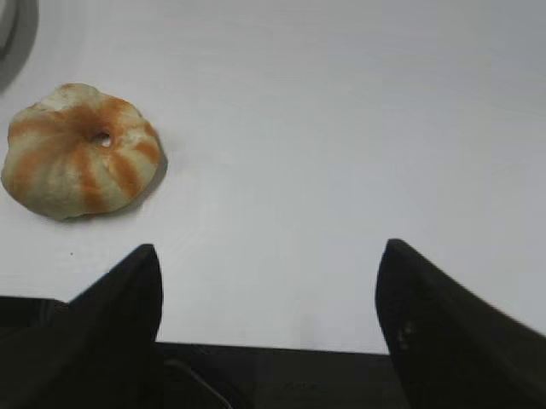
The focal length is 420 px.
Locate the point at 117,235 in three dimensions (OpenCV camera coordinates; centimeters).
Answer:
(-11.7, 3.5, 31.2)

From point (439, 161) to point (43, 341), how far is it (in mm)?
299

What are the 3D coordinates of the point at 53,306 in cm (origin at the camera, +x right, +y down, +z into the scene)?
(-15.5, 8.2, 29.6)

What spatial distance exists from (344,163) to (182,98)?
14.2cm

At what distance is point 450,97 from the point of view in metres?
0.332

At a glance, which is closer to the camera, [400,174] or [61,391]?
[61,391]

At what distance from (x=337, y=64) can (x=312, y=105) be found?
0.042 meters

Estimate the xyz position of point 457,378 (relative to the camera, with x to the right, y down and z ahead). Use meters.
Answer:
(0.034, 0.035, 0.079)

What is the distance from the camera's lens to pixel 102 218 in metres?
0.316

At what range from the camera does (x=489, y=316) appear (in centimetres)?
8.2

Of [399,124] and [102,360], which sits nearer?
[102,360]

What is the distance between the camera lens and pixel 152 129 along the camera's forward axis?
1.064ft

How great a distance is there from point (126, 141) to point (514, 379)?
0.954 ft

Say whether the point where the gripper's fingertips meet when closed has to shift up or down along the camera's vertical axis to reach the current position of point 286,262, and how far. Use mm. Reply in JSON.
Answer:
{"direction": "down", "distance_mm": 28}

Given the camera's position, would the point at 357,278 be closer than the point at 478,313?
No

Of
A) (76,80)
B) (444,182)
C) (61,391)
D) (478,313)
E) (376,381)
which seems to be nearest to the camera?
(61,391)

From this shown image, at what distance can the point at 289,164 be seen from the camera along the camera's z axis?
1.060 ft

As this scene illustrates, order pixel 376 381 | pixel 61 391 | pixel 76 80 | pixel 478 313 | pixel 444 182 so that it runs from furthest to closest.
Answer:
pixel 76 80
pixel 444 182
pixel 376 381
pixel 478 313
pixel 61 391

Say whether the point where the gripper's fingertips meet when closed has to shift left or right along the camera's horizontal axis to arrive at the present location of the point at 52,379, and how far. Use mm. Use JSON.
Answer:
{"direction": "left", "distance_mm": 31}

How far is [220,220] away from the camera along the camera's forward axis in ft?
1.025

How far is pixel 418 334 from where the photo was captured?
3.79 inches

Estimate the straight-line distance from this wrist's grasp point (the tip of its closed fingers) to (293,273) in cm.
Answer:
18.1

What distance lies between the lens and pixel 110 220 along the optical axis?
0.315 m

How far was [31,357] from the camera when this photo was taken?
0.067m

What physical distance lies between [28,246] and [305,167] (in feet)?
0.703

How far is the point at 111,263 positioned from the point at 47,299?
0.160 feet

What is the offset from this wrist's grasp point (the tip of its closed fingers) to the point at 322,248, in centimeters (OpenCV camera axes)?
(3.5, 1.8, 18.1)
